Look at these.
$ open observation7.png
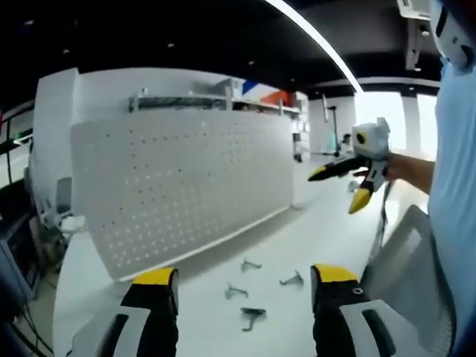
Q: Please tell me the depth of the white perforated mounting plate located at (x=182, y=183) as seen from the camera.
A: 40.1 centimetres.
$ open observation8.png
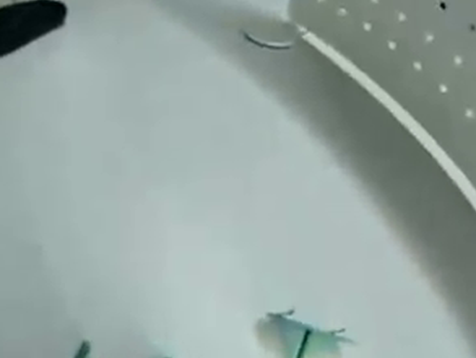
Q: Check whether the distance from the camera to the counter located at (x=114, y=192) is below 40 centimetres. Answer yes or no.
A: Yes.
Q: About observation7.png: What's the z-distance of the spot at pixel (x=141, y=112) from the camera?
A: 31.4 centimetres.
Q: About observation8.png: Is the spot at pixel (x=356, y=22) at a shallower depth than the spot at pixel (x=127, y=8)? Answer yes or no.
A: Yes.
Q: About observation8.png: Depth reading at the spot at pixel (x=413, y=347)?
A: 14.9 centimetres.
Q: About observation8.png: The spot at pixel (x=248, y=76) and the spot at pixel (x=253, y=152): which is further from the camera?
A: The spot at pixel (x=248, y=76).
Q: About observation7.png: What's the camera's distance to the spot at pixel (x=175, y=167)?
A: 38.5 centimetres.
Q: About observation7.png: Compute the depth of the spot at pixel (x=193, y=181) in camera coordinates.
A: 41.9 centimetres.
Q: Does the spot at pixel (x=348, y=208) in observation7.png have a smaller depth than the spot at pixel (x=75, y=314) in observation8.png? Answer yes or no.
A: No.
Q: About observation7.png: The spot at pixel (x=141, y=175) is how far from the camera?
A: 33.4 centimetres.
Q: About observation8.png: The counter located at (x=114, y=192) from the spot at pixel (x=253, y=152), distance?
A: 8.6 centimetres.
